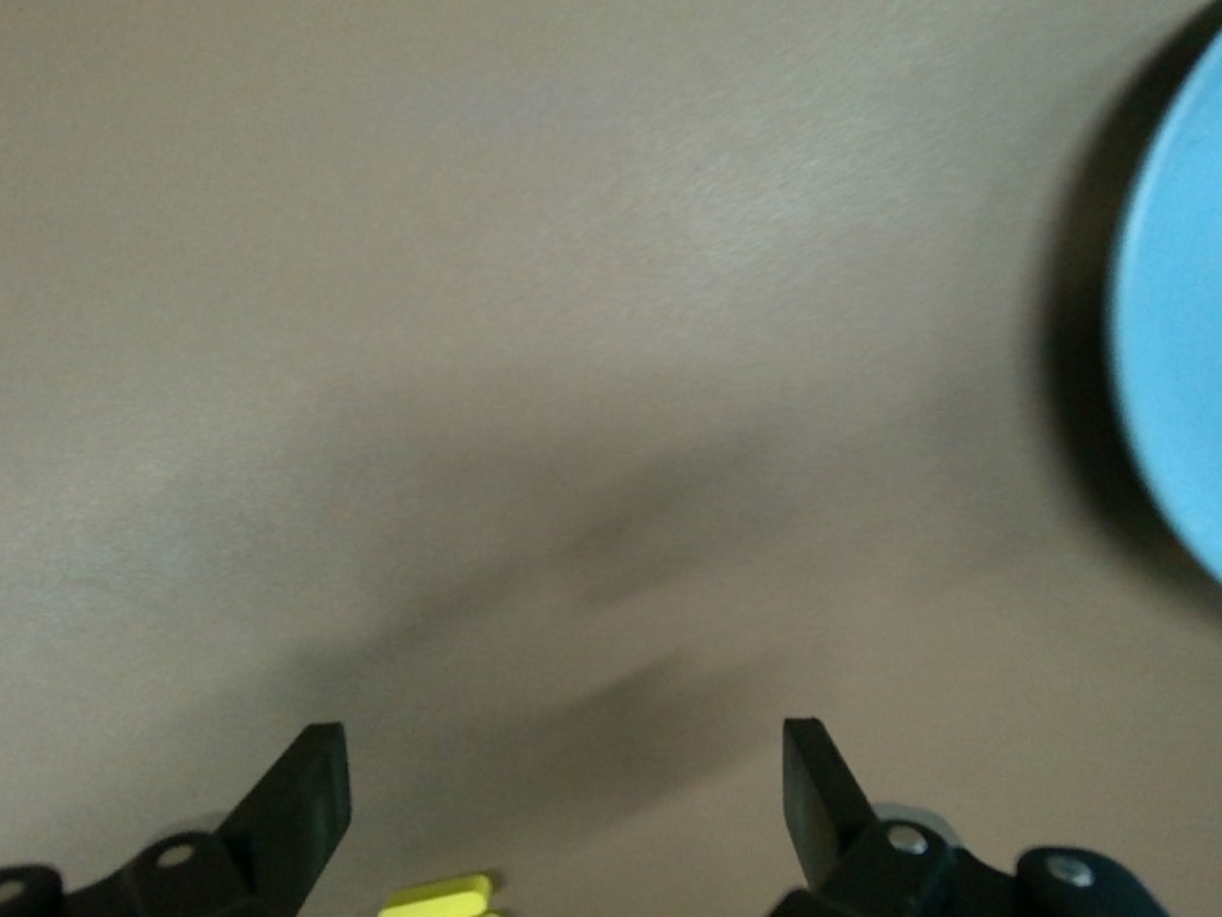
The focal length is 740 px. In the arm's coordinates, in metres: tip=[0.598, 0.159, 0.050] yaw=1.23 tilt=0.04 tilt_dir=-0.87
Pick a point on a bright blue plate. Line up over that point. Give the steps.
Bright blue plate: at (1165, 342)
Where the gripper would land: (580, 635)
Error right in the image ~ 0.159 m
Error up in the image ~ 0.084 m
Image right, in the arm's axes = (cos(yaw), sin(yaw)) = (cos(1.23), sin(1.23)) = (0.334, 0.942)
Image up, in the arm's axes = (-sin(yaw), cos(yaw)) = (-0.942, 0.334)
Move = error right * image right + error up * image up = 0.159 * (0.334, 0.942) + 0.084 * (-0.942, 0.334) = (-0.026, 0.178) m
New position = tip + move = (0.598, 0.159) + (-0.026, 0.178) = (0.572, 0.337) m
Distance to move = sqrt((-0.026)**2 + 0.178**2) = 0.180 m
Lined up to begin with (within 0.02 m)? 0.180 >= 0.02, so no
